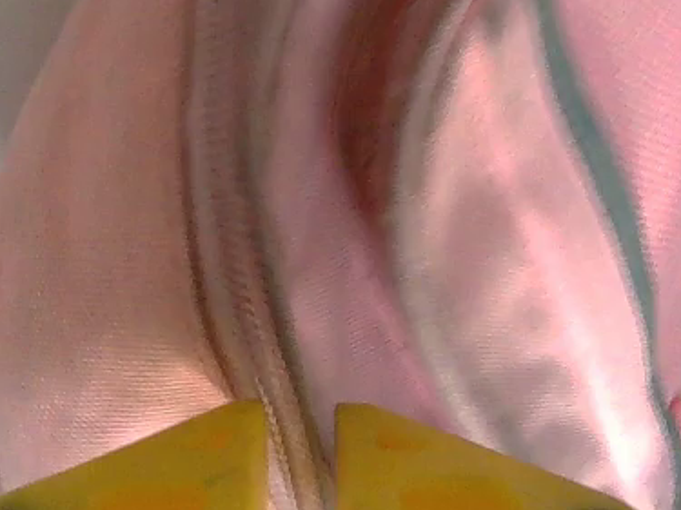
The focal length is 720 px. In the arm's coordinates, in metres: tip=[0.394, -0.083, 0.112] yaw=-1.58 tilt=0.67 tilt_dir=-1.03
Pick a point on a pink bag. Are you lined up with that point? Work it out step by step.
Pink bag: at (449, 100)
Spot straight below the gripper: (283, 427)
Offset right in the picture ≈ 0.039 m
Offset up in the picture ≈ 0.043 m
Picture right, in the arm's axes = (cos(yaw), sin(yaw)) = (cos(-1.58), sin(-1.58)) = (-0.009, -1.000)
Picture up, in the arm's axes = (-sin(yaw), cos(yaw)) = (1.000, -0.009)
Move = offset right * picture right + offset up * picture up = 0.039 * (-0.009, -1.000) + 0.043 * (1.000, -0.009) = (0.043, -0.039) m
Goal = tip + move = (0.394, -0.083) + (0.043, -0.039) = (0.437, -0.122) m
Distance to move = sqrt(0.043^2 + (-0.039)^2) = 0.058 m
Lined up (within 0.02 m)? 0.058 >= 0.02, so no
